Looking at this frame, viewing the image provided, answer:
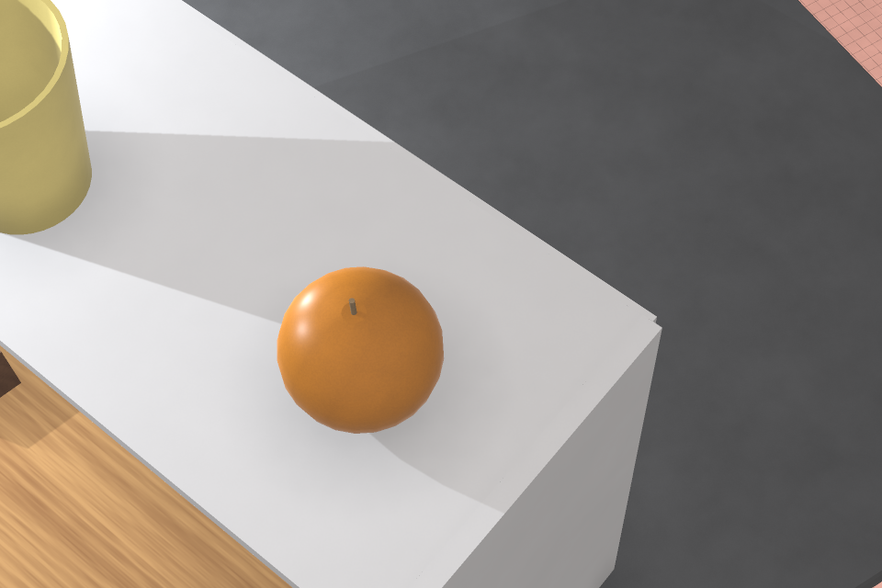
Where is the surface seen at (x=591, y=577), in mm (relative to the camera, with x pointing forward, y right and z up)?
(921, 94, -178)

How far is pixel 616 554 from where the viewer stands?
0.948 meters

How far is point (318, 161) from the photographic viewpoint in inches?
29.02

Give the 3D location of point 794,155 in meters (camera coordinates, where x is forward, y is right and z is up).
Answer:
(1.135, 0.273, 0.107)

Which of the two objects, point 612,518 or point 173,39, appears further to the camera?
point 612,518

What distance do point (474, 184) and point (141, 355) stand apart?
0.490m

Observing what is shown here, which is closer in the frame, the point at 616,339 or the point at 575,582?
the point at 616,339

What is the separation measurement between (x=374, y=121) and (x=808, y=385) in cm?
39.4

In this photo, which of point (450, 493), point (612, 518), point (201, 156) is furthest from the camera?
point (612, 518)

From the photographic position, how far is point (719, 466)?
1.010m

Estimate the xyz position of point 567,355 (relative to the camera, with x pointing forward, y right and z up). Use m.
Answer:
(0.678, 0.058, -0.028)

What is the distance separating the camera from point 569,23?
47.57 inches

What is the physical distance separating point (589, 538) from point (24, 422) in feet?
1.092

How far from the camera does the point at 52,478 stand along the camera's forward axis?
0.831 m

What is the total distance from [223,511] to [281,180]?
17.6cm

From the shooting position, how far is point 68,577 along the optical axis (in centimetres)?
80.2

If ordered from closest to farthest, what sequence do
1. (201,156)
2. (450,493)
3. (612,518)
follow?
(450,493), (201,156), (612,518)

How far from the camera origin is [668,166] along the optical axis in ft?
3.722

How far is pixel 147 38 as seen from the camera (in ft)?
2.561

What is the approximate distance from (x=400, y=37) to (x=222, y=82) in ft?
1.515

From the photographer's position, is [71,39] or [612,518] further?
[612,518]

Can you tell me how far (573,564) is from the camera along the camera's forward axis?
846mm

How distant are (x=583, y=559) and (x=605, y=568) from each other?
9.0cm
